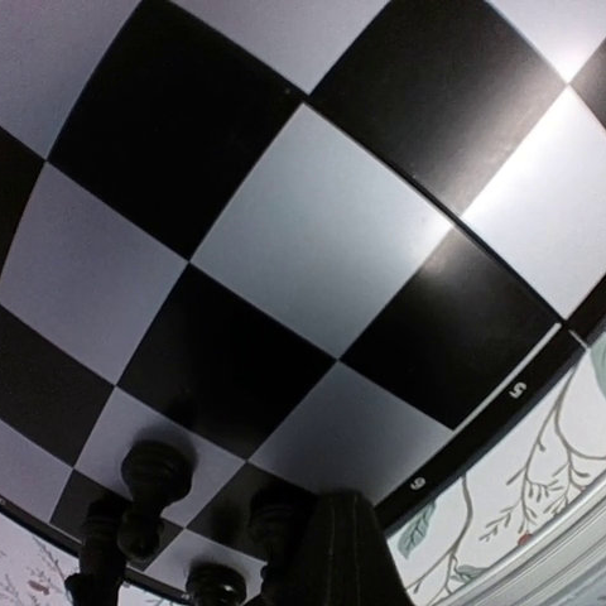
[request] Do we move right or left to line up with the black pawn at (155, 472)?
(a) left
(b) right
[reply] (a)
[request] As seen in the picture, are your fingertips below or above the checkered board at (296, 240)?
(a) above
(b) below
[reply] (b)
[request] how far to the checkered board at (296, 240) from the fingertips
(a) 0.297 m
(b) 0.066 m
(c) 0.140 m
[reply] (b)
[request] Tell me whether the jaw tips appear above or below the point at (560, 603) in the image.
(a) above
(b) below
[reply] (a)
